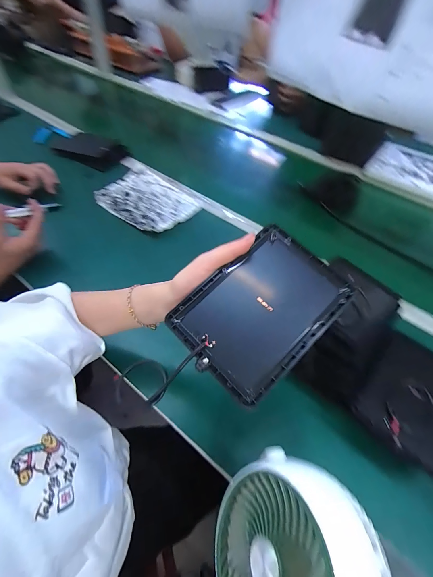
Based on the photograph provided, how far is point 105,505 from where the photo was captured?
0.28 metres

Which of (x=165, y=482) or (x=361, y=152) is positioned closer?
(x=165, y=482)

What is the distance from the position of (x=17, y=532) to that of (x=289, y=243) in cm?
33.1

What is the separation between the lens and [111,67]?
1496mm

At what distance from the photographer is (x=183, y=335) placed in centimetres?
27.0

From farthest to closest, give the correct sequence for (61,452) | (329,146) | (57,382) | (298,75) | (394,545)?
1. (329,146)
2. (298,75)
3. (394,545)
4. (57,382)
5. (61,452)

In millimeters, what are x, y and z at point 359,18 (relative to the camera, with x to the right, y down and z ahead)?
(184, -347, 360)

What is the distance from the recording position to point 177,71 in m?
1.36

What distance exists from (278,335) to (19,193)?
0.68m

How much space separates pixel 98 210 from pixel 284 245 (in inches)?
20.60

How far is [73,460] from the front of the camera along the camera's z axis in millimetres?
255

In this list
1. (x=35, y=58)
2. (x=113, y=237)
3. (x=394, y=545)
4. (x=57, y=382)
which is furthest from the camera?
(x=35, y=58)

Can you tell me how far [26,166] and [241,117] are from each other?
2.693ft

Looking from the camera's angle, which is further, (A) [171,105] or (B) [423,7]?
(A) [171,105]

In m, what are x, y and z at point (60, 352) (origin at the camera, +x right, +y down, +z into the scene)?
(-0.152, 0.062, 0.274)

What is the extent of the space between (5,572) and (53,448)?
75mm

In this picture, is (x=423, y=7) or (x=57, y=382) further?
(x=423, y=7)

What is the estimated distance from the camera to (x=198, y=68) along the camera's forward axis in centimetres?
132.2

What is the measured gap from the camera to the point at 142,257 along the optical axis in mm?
626

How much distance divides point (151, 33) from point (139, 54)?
0.375 ft

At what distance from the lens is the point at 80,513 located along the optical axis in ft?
0.82

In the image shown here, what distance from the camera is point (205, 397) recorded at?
43.8 cm

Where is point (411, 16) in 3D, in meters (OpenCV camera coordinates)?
(0.223, -0.312, 0.322)
